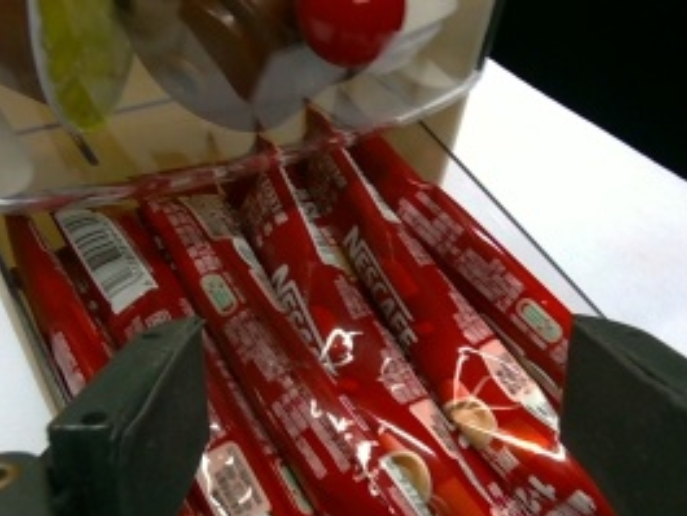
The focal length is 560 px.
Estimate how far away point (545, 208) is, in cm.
29.8
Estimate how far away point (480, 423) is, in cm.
13.9
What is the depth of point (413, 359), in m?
0.148
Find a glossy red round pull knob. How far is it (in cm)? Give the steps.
Pixel: (348, 27)
Edges: (302, 33), (395, 33)
Size in pixels = 395 - 302 = 93 px
Real size ≈ 1.5 cm
Distance from the camera = focal length * real size / size in pixels = 560 * 1.5 / 93 = 9.0 cm
